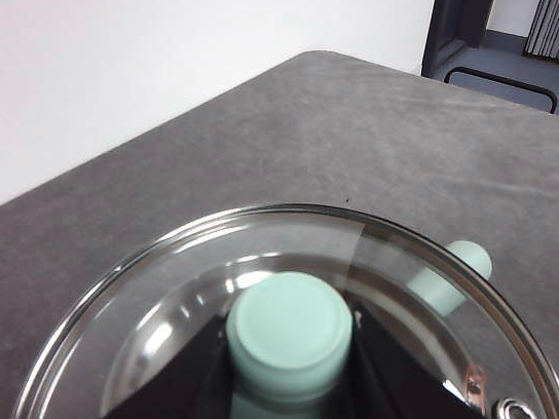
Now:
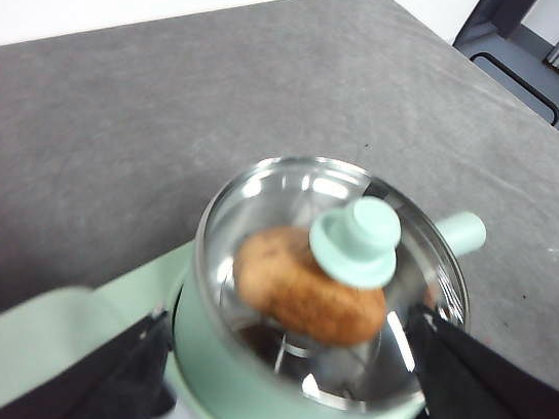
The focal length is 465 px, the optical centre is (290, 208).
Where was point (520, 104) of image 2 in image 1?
[501, 102]
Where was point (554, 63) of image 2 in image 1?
[534, 52]
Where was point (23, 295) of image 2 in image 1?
out of view
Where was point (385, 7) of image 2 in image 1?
[332, 62]
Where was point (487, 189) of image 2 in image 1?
[496, 200]
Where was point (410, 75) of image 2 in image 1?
[375, 115]
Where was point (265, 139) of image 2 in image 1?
hidden
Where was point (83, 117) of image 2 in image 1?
[36, 277]
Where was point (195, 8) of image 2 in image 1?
[140, 129]
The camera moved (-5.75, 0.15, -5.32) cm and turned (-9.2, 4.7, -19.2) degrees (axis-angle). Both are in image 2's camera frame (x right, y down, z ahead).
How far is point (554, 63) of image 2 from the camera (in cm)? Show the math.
In image 1: (534, 52)
Lens distortion: small
Corrected for the turn = (534, 52) rotated by (9.2, -4.7, 19.2) degrees = (549, 60)
Disparity in x = 549 - 554 = -5 px, too small to triangulate
Estimated depth ≈ 296.7 cm
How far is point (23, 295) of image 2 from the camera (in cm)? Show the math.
In image 1: out of view, so can't triangulate
Estimated depth ≈ 33.3 cm
